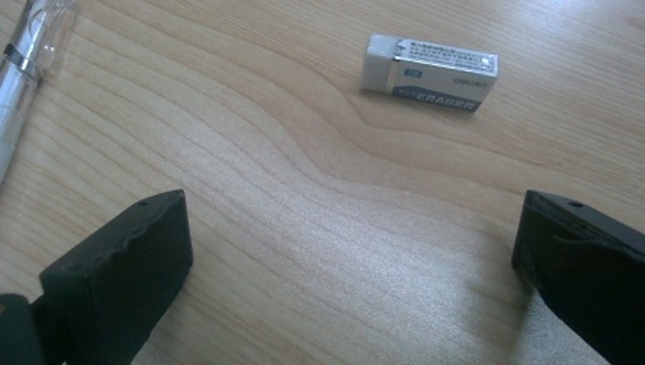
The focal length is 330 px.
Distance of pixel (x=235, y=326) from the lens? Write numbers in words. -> eighty-nine millimetres
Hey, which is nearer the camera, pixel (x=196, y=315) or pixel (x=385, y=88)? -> pixel (x=196, y=315)
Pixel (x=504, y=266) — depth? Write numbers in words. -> ninety-six millimetres
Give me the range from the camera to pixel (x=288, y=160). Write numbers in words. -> one hundred eleven millimetres
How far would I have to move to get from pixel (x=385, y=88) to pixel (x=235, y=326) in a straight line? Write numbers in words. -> ninety-two millimetres
